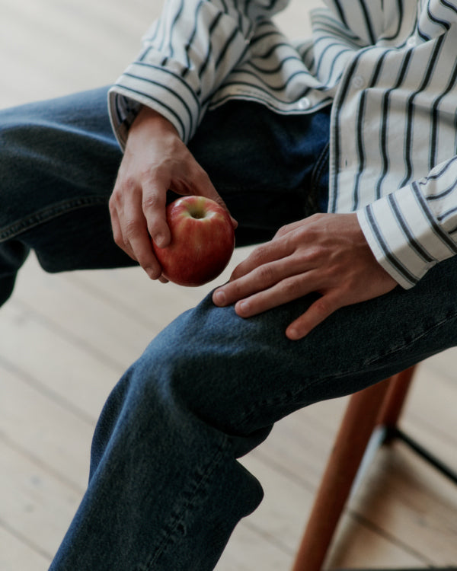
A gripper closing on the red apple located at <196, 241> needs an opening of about 0.071 meters.
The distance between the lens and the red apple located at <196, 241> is 0.934 meters.
